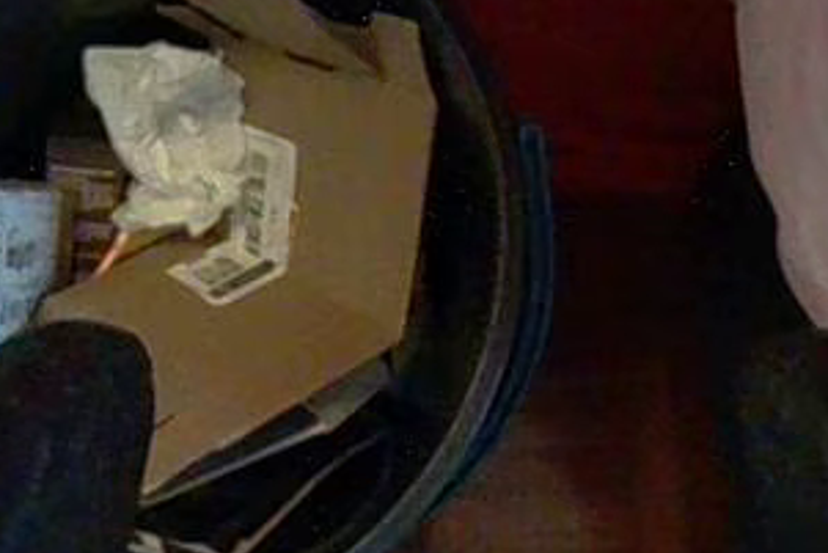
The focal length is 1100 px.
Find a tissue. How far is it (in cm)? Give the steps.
Pixel: (166, 97)
Opposite edges: (160, 45), (174, 223)
Size in pixels = sqrt((174 - 160)^2 + (223 - 45)^2) = 179 px
Actual size: about 8.3 cm
Distance from the camera = focal length * actual size / size in pixels = 1100 * 8.3 / 179 = 51.0 cm
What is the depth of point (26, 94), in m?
0.517
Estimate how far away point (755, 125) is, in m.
0.308
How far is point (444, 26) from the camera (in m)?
0.386
